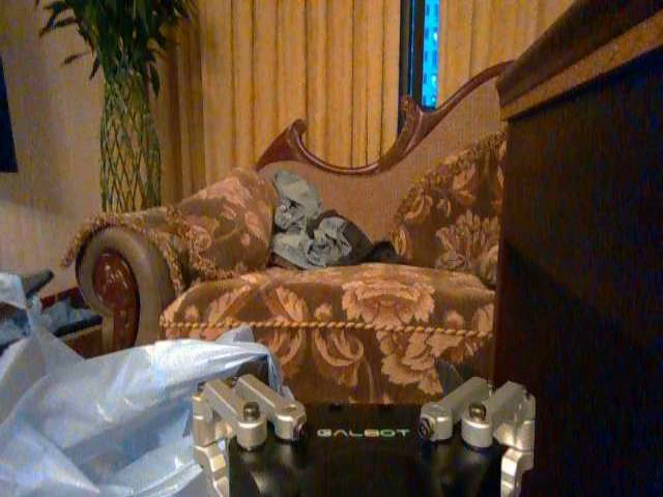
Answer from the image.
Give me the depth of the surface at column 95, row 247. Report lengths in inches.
40.3 in.

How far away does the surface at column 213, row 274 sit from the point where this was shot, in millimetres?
1057 mm.

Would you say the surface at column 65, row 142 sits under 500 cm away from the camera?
Yep.

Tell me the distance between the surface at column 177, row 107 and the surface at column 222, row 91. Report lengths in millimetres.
371 mm.

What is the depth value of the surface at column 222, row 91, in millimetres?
2501 mm.

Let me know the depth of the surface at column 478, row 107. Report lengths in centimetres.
167.4 cm.

